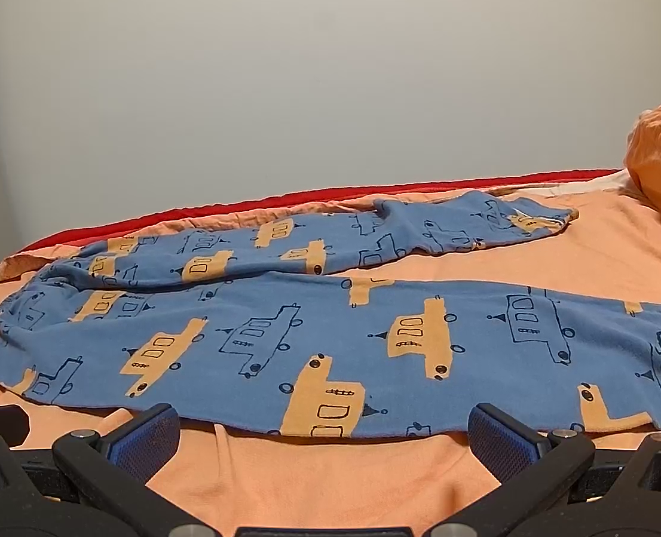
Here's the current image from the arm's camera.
- What's the spatial distance between the surface at 107,347 and the surface at 9,291?
- 12.4 in
- Roughly how much farther back than the surface at 237,368 is the surface at 236,119?
- 44.8 in
- distance camera the surface at 361,14
- 52.4 in
